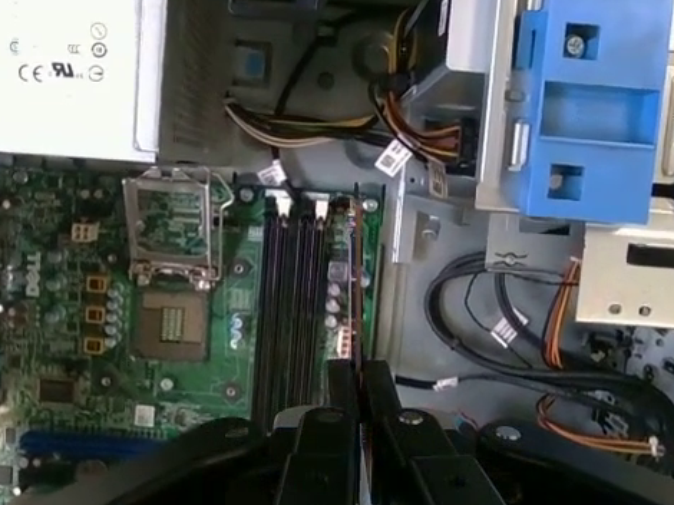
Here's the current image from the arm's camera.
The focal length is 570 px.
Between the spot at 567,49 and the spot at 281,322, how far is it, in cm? 21.5
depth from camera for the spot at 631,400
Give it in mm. 310
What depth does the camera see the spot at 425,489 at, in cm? 9.0
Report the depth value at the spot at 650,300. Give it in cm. 19.4
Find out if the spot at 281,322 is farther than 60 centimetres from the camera no
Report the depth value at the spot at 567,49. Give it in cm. 17.6
